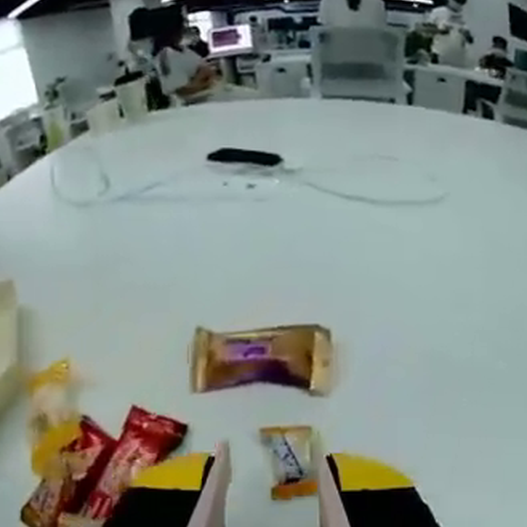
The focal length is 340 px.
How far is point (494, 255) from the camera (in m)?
0.264
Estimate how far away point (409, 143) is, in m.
0.487
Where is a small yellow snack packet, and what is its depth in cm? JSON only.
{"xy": [287, 457], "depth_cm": 16.0}
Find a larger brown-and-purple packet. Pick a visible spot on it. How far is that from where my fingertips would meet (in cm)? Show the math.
Where the fingertips would meet: at (299, 437), depth ≈ 12.8 cm
Larger brown-and-purple packet: at (261, 359), depth ≈ 18.9 cm
Ahead = object depth − fingertip depth = 18.9 − 12.8 = 6.1 cm
Right of the fingertips ≈ -1.6 cm
Down from the fingertips ≈ -2.1 cm
Distance = √(ahead² + right² + down²) = √(6.1² + (-1.6)² + (-2.1)²) = 6.6 cm
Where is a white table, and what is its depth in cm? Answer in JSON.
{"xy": [506, 303], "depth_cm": 22.1}
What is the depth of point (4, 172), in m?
3.196
